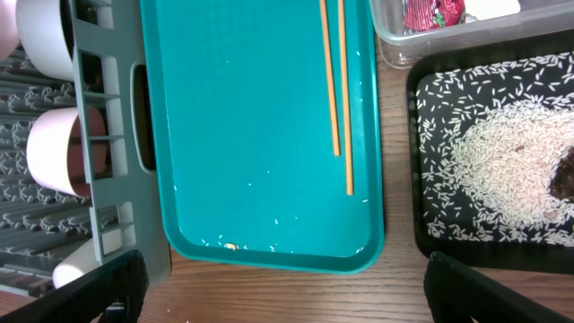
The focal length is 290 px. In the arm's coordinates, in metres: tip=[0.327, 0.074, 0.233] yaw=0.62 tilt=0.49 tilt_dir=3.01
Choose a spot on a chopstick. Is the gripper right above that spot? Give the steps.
Chopstick: at (332, 107)
Where the gripper would land: (365, 173)
Offset right in the picture ≈ -0.038 m
Offset up in the picture ≈ 0.071 m
Picture right, in the arm's axes = (cos(yaw), sin(yaw)) = (cos(0.62), sin(0.62)) = (0.814, 0.581)
Picture up, in the arm's axes = (-sin(yaw), cos(yaw)) = (-0.581, 0.814)
Move = offset right × picture right + offset up × picture up = -0.038 × (0.814, 0.581) + 0.071 × (-0.581, 0.814) = (-0.072, 0.036) m
Target = tip + move = (0.327, 0.074) + (-0.072, 0.036) = (0.255, 0.110) m
Distance to move = √((-0.072)² + 0.036²) = 0.080 m
Lined up (within 0.02 m)? 0.080 ≥ 0.02, so no
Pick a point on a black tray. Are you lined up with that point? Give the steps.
Black tray: at (547, 258)
Where the gripper would land: (365, 173)
Offset right in the picture ≈ 0.160 m
Offset up in the picture ≈ -0.066 m
Picture right, in the arm's axes = (cos(yaw), sin(yaw)) = (cos(0.62), sin(0.62)) = (0.814, 0.581)
Picture up, in the arm's axes = (-sin(yaw), cos(yaw)) = (-0.581, 0.814)
Move = offset right × picture right + offset up × picture up = 0.160 × (0.814, 0.581) + (-0.066) × (-0.581, 0.814) = (0.169, 0.039) m
Target = tip + move = (0.327, 0.074) + (0.169, 0.039) = (0.496, 0.113) m
Distance to move = √(0.169² + 0.039²) = 0.173 m
Lined up (within 0.02 m)? 0.173 ≥ 0.02, so no
